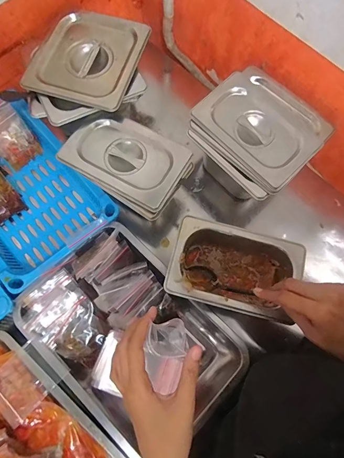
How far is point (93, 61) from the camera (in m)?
0.452
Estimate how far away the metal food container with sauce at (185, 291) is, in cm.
42.1
